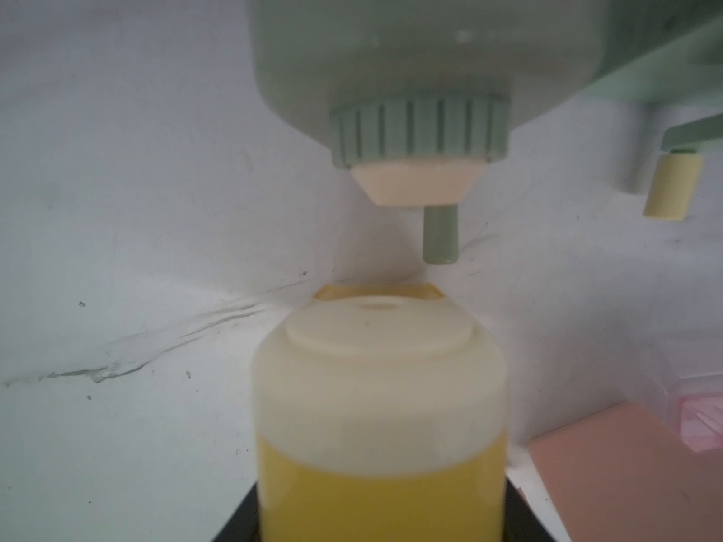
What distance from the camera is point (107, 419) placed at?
15.3cm

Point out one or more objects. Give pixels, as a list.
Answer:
- dark green sharpener (390,69)
- yellow sharpener (379,423)

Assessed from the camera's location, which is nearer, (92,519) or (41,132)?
(41,132)

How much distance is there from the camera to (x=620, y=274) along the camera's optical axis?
113 millimetres

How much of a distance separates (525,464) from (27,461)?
0.25m

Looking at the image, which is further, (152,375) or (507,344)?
(152,375)

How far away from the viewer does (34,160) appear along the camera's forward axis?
12.5 cm

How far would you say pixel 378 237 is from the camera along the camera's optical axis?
120mm

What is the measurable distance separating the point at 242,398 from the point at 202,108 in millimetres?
116

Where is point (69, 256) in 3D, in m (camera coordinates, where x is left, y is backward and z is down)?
(0.125, -0.134, -0.006)

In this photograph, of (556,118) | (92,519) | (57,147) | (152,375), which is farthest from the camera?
(92,519)

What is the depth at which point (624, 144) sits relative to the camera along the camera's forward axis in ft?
0.34

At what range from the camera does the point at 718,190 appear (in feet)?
0.34

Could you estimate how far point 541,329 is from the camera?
0.12m

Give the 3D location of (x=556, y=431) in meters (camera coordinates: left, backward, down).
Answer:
(-0.086, -0.131, 0.066)

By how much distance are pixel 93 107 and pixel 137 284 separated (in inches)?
2.58

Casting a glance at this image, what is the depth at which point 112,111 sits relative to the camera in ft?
0.39
